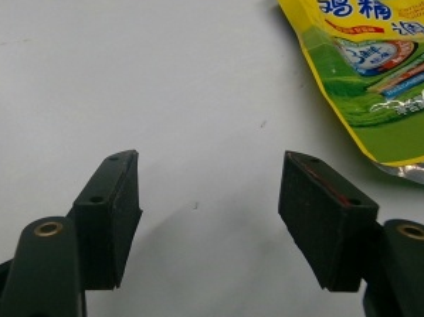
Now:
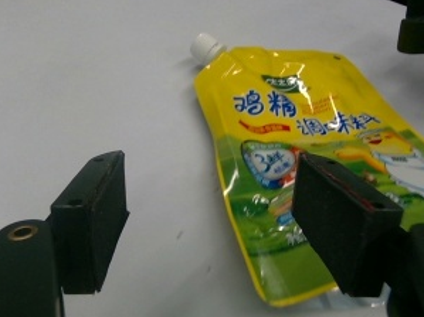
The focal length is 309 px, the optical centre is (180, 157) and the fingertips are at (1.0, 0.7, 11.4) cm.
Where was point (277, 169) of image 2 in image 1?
[373, 60]
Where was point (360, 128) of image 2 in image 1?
out of view
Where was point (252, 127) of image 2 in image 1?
[339, 27]
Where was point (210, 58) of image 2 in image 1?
out of view
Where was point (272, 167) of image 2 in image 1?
[368, 59]
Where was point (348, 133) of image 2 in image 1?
out of view
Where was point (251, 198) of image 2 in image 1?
[348, 81]
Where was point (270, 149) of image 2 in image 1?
[362, 46]
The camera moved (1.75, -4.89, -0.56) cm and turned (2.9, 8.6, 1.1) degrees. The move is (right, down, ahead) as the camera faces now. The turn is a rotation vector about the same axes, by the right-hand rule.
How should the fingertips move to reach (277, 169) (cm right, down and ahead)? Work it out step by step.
Match in image 1: (373, 60)
Lens distortion: small
Corrected for the turn = (373, 60) rotated by (-2.9, -8.6, -1.1) degrees = (310, 81)
Disparity in y = 81 - 169 = -88 px
Pixels from centre = 81 - 157 = -76 px
Depth = (focal length · move down - pixels from centre · move ahead) / disparity = (309 · (-4.89) - (-76) · (-0.56)) / (-88) = (-1511.01 - 42.56) / (-88) = -1553.57 / (-88) = 17.7 cm
Right of the camera = (x - centre x) · depth / focal length = (277 - 180) · 17.7 / 309 = 5.6 cm
Down from the camera = (y - centre y) · depth / focal length = (169 - 157) · 17.7 / 309 = 0.7 cm
Offset = (right, down, depth) - fingertips = (5.6, 0.7, 17.7) - (1.0, 0.7, 11.4) = (4.6, 0.0, 6.3) cm
Would the fingertips close on that exact spot? no
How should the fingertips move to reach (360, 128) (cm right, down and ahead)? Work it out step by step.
Match in image 1: out of view, so can't triangulate
Depth by eye ≈ 20.9 cm
Right of the camera = (x - centre x) · depth / focal length = (360 - 180) · 20.9 / 309 = 12.2 cm
Down from the camera = (y - centre y) · depth / focal length = (128 - 157) · 20.9 / 309 = -2.0 cm
Offset = (right, down, depth) - fingertips = (12.2, -2.0, 20.9) - (1.0, 0.7, 11.4) = (11.2, -2.7, 9.5) cm
Would the fingertips close on that exact spot? no
